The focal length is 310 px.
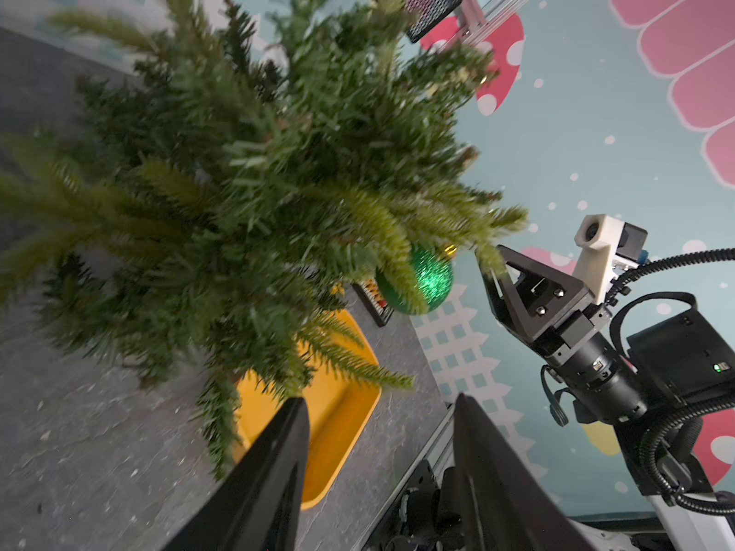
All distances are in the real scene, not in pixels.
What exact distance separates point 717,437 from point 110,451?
935 mm

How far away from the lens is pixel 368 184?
136 mm

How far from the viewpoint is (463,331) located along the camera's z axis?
77.5 centimetres

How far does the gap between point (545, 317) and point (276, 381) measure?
0.747ft

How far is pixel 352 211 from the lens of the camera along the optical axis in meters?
0.133

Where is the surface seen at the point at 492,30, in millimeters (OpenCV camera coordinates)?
(271, -497, 650)

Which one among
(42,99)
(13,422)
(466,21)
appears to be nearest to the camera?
(13,422)

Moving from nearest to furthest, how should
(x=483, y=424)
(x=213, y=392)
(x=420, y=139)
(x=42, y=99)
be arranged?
(x=483, y=424)
(x=420, y=139)
(x=213, y=392)
(x=42, y=99)

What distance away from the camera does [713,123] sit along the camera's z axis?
0.497 meters

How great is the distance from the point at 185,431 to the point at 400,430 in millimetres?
415

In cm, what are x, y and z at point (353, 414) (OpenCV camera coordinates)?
(-2.1, 20.3, 48.5)

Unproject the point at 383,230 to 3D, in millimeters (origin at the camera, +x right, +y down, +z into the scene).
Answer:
(7, -17, 122)

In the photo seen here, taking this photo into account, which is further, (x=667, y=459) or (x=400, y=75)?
(x=667, y=459)

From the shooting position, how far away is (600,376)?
0.266 meters

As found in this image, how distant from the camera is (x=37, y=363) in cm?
28.3

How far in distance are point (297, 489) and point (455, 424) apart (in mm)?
48

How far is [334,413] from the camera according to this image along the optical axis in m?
0.503

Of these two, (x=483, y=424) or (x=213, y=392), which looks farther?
(x=213, y=392)

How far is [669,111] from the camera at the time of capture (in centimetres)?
52.6

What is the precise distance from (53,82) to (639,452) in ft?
2.447

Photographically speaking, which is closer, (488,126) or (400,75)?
(400,75)

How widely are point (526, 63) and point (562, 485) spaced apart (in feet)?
2.902

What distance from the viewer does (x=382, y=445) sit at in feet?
1.897
